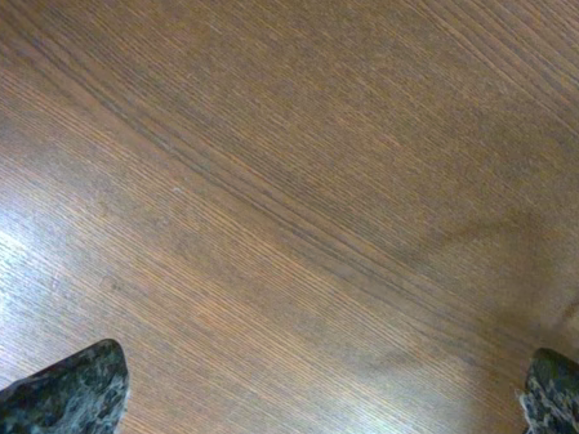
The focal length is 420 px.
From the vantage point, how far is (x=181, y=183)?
0.284 metres

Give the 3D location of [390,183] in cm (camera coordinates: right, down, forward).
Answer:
(6.7, -2.2, 27.4)

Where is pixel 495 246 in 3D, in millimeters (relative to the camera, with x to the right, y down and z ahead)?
(142, 20, 274)

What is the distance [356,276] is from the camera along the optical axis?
11.14 inches

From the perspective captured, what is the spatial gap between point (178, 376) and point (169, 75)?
204mm

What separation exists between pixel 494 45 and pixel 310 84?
0.402 ft

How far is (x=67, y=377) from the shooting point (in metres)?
0.079

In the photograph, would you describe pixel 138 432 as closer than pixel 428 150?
No

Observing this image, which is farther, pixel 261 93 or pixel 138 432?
pixel 138 432

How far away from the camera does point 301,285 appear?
287 millimetres

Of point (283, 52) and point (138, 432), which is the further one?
point (138, 432)

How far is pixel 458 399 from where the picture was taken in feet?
0.947

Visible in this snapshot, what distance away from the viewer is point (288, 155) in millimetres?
277

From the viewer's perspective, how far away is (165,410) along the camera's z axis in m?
0.305

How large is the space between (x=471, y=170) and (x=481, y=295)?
0.287 feet

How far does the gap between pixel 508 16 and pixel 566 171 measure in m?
0.110

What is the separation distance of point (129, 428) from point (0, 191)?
7.22 inches

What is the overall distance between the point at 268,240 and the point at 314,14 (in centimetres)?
14.8

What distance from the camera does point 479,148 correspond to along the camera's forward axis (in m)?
0.267

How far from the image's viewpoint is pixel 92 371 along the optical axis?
85 millimetres

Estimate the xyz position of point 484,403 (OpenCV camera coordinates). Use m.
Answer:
(0.141, 0.136, 0.288)
